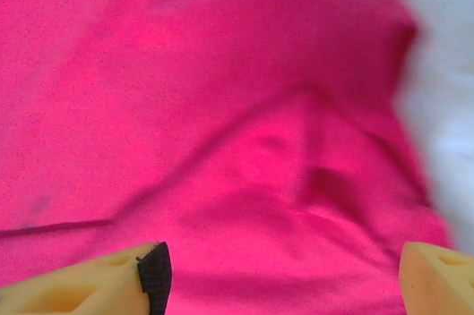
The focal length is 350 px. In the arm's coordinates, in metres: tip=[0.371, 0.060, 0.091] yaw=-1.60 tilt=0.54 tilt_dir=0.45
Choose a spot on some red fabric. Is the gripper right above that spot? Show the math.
Red fabric: at (199, 61)
Going straight down, the gripper lands at: (326, 204)
Gap right in the picture ≈ -0.067 m
Gap up in the picture ≈ 0.073 m
Picture right, in the arm's axes = (cos(yaw), sin(yaw)) = (cos(-1.60), sin(-1.60)) = (-0.029, -1.000)
Picture up, in the arm's axes = (-sin(yaw), cos(yaw)) = (1.000, -0.029)
Move = gap right * picture right + gap up * picture up = -0.067 * (-0.029, -1.000) + 0.073 * (1.000, -0.029) = (0.075, 0.065) m
Target = tip + move = (0.371, 0.060) + (0.075, 0.065) = (0.446, 0.125) m
Distance to move = sqrt(0.075^2 + 0.065^2) = 0.099 m
Lined up (within 0.02 m)? 0.099 >= 0.02, so no
